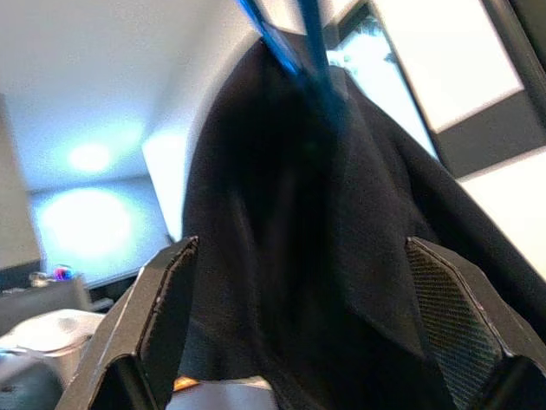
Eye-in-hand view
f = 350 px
z offset pixel <416, 253> from pixel <161, 354>: 2.0 centimeters
pixel <178, 307> z-depth: 8.0 centimeters
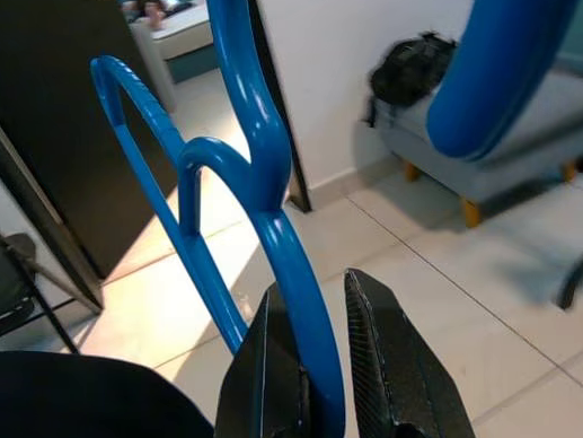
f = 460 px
pixel <487, 141> z-depth: 7.2 centimeters
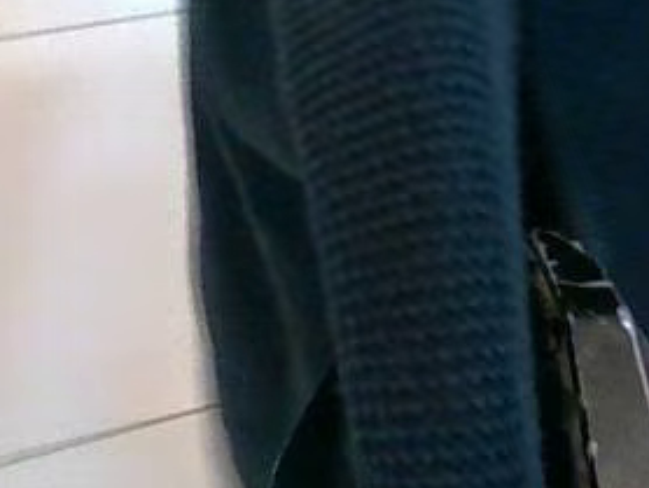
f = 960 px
the knit fabric seen at <416, 180> z-depth: 6.6 centimeters
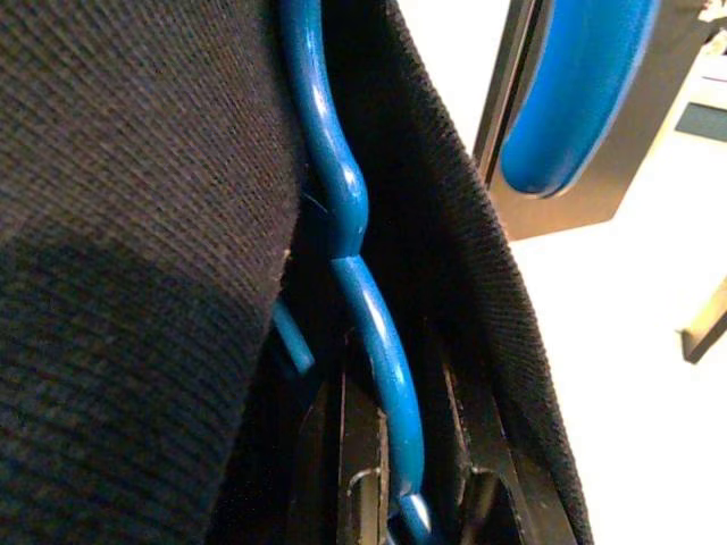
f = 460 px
pixel <311, 162> z-depth: 7.0 centimeters
